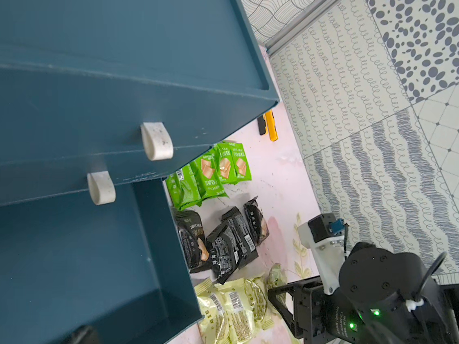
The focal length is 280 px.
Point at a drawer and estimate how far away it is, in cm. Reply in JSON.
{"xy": [45, 266], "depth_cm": 25.6}
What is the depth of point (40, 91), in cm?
9.6
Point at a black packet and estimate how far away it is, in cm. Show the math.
Pixel: (233, 217)
Endpoints: (230, 209), (249, 262)
Size in the image = √((249 − 230)² + (262 − 209)²) = 56 px
Real size ≈ 8.6 cm
Distance = focal length × real size / size in the image = 280 × 8.6 / 56 = 43.0 cm
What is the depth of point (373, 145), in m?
0.69
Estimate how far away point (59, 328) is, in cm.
24.9
